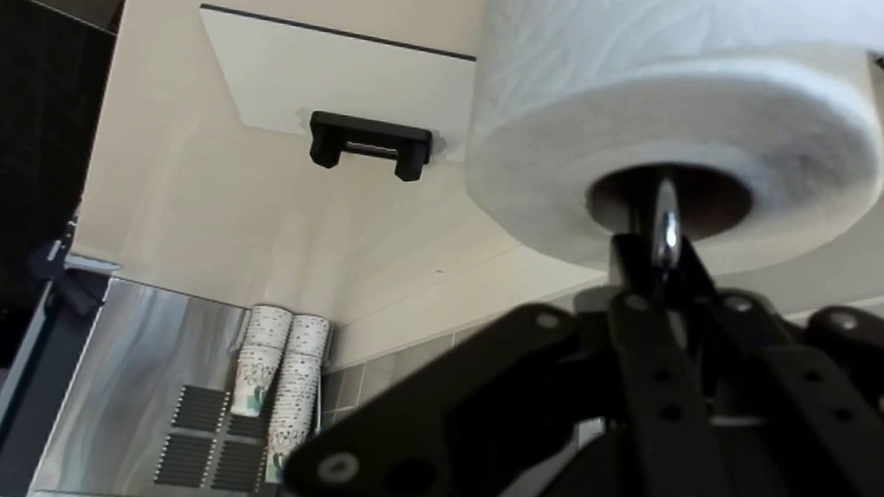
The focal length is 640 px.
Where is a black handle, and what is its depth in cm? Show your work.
Location: (371, 138)
Edges: (311, 137), (430, 157)
Size in pixels = √((430 - 311)² + (157 - 137)²) = 121 px
Physical size ≈ 13.3 cm
Depth = focal length × physical size / size in pixels = 640 × 13.3 / 121 = 70.3 cm
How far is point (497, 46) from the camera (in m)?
0.140
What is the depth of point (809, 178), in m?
0.147
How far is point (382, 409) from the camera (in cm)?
9.6
